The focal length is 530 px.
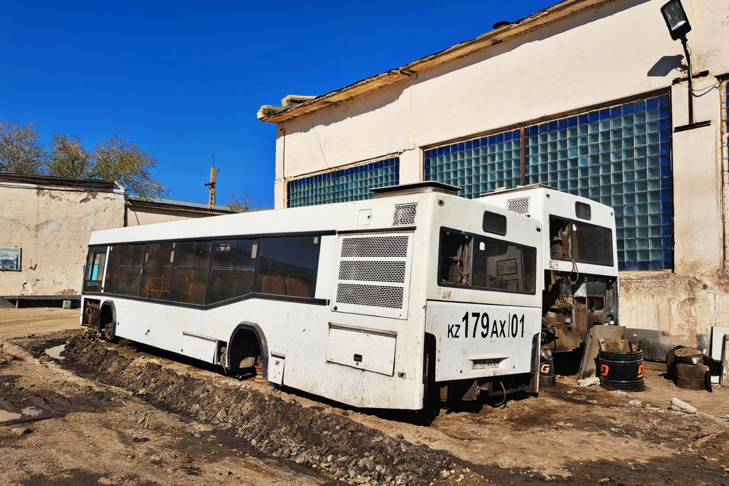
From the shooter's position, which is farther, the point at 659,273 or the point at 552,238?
the point at 659,273

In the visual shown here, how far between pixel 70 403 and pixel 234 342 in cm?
216

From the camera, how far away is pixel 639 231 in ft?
35.3

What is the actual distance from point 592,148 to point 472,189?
3.29 meters

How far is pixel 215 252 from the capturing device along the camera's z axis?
8258 mm

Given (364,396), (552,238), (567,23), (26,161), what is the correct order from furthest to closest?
1. (26,161)
2. (567,23)
3. (552,238)
4. (364,396)

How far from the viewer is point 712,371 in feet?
27.6

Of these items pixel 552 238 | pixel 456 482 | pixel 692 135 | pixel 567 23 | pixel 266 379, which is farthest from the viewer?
pixel 567 23

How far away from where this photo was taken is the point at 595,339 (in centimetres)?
863

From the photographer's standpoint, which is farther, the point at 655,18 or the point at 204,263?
the point at 655,18

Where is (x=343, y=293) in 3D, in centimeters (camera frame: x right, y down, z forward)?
(-24, 58, 615)

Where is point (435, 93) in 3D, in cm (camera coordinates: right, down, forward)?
(201, -419, 1490)

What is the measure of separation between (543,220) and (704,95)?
4.81 m

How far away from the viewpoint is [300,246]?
6.82m

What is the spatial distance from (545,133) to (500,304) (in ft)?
24.7

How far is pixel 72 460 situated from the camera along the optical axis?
15.5 ft

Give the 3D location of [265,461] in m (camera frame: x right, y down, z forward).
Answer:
(-0.92, 2.04, 4.96)

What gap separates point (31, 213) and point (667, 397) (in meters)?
22.5

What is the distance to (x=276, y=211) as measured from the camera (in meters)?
7.33

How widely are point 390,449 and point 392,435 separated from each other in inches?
21.5

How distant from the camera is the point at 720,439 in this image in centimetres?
557

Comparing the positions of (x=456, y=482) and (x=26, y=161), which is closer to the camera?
(x=456, y=482)

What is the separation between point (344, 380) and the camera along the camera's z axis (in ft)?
19.5
